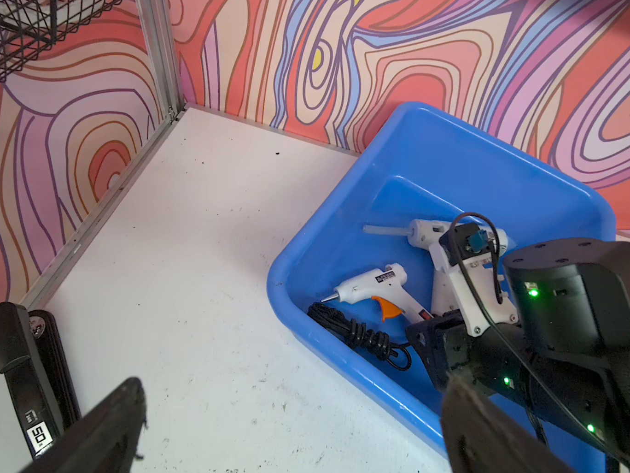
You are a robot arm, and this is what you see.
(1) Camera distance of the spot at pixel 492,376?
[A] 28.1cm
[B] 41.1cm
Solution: A
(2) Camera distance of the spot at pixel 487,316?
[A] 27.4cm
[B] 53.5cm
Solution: A
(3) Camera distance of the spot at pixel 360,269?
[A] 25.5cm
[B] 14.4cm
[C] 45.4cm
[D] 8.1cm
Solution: C
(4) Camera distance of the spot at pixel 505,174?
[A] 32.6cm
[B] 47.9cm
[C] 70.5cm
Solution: B
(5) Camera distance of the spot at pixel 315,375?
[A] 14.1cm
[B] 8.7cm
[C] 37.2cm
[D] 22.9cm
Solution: C
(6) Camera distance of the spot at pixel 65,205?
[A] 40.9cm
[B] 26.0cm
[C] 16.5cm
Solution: A
